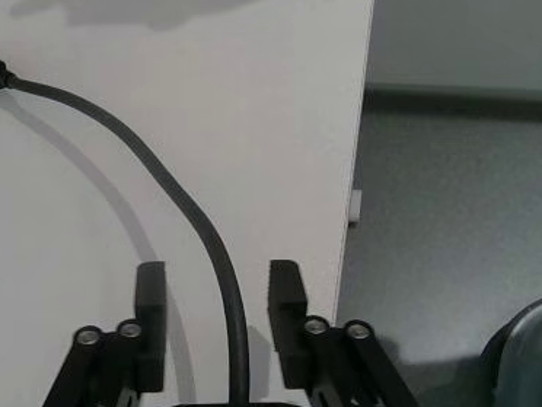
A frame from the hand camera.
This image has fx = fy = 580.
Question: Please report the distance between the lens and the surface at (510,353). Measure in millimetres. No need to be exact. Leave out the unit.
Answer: 908

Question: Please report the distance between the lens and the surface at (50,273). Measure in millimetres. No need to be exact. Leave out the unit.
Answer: 206

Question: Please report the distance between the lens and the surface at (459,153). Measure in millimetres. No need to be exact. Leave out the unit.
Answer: 1128

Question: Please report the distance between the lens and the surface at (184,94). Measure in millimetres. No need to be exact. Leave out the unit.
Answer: 239

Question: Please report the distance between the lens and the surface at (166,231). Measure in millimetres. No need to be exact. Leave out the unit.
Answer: 212

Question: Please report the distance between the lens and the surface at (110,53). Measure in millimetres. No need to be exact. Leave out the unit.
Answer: 253

